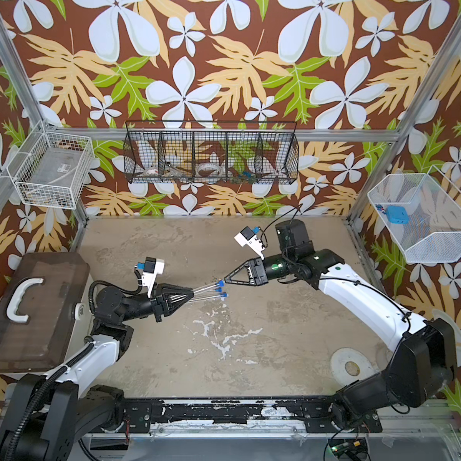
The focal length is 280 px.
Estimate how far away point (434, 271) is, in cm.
81.3
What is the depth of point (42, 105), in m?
0.889
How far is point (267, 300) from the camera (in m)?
0.980
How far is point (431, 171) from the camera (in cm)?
82.7
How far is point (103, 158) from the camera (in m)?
1.041
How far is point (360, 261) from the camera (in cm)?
111.6
